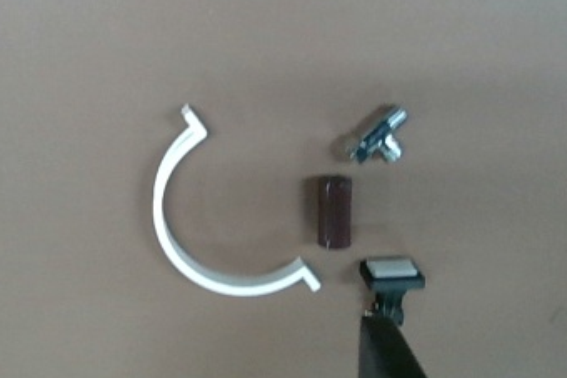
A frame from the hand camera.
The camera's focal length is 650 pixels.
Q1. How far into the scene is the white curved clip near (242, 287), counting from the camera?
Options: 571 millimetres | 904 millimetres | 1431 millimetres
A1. 571 millimetres

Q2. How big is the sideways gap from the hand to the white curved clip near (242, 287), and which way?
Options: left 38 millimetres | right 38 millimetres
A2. right 38 millimetres

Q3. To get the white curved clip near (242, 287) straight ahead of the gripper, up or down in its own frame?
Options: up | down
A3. down

